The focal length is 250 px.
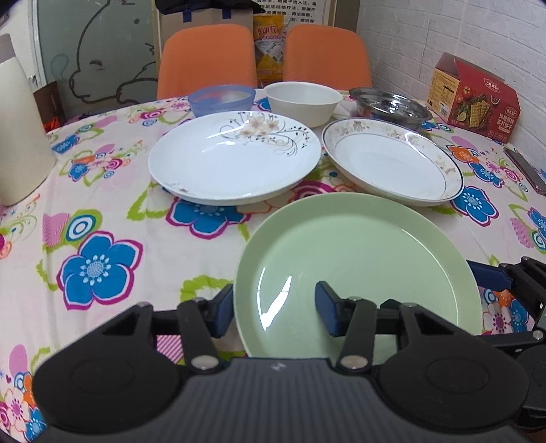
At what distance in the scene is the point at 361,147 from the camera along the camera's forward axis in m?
0.306

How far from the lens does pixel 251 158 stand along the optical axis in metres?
0.276

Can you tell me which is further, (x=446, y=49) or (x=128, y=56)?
(x=128, y=56)

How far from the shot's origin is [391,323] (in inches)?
3.55

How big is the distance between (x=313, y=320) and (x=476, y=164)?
39.3 cm

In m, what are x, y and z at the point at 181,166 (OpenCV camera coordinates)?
(-0.108, -0.065, 0.252)

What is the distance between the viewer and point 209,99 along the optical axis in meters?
0.352

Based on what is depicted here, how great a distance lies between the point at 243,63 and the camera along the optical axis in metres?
0.729

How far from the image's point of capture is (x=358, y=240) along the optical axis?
18.8 centimetres

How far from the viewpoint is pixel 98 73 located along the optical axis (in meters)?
0.969

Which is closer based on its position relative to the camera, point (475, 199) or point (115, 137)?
point (475, 199)

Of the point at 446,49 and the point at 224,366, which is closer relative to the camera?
the point at 224,366

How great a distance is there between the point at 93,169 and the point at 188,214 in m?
0.182

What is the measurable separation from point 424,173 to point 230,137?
0.246 meters

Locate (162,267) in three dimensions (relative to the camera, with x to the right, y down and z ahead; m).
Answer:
(-0.090, 0.031, 0.176)

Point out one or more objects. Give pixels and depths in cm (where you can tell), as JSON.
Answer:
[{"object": "blue-rimmed plate", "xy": [392, 163], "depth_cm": 29.2}, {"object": "white thermos", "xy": [17, 136]}, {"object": "white flowered plate", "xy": [231, 160], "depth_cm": 27.3}, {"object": "steel bowl", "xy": [389, 106], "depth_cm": 37.8}, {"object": "green plate", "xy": [362, 252], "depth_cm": 18.2}, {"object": "blue bowl", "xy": [221, 98]}]

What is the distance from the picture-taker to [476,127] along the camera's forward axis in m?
0.428

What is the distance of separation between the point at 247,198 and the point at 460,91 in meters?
0.515
